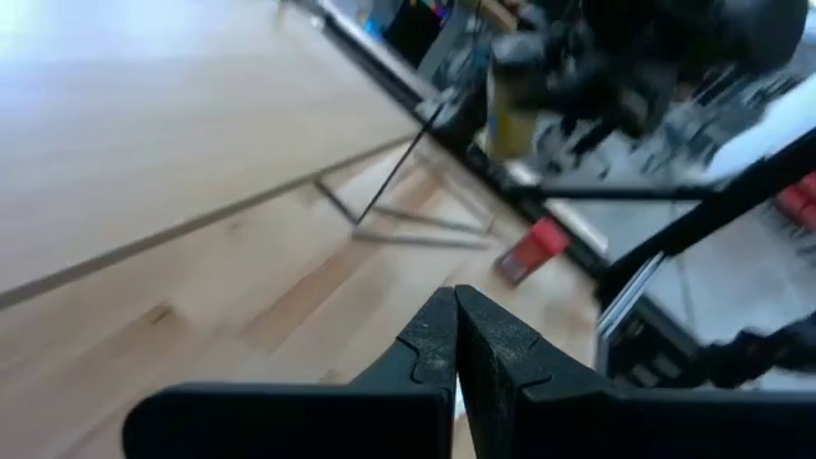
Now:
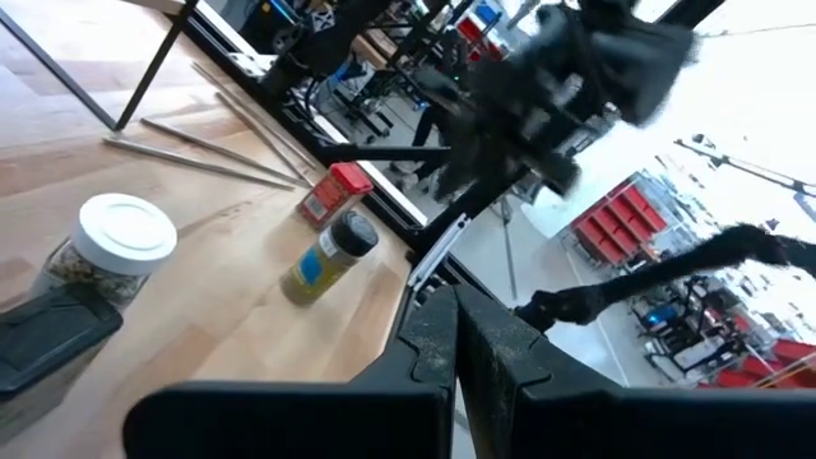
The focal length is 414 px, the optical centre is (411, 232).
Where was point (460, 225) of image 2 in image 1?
[657, 264]
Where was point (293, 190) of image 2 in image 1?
[489, 247]
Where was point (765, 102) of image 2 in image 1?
out of view
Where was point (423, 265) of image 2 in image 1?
[616, 308]
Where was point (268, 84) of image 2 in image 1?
[453, 131]
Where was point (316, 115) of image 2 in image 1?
[492, 145]
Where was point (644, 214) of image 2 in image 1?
out of view
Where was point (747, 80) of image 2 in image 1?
out of view
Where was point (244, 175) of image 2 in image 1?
[448, 241]
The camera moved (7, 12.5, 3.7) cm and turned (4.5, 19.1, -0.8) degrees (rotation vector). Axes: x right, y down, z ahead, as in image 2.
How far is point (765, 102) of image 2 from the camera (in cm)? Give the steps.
Same point in image 1: out of view, so can't triangulate
Depth ≈ 394.1 cm
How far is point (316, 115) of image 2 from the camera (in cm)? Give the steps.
Same point in image 1: (492, 145)
Lens distortion: small
Without the rotation = (492, 145) rotated by (-4.5, -19.1, 0.8) degrees = (353, 180)
Shift in y = 180 - 115 = 65 px
Pixels from centre = 180 - 232 = -52 px
Depth = (focal length * move down - pixels from centre * move ahead) / shift = (414 * 12.5 - (-52) * 3.7) / 65 = (5175 - (-192.4)) / 65 = 5367.4 / 65 = 82.6 cm
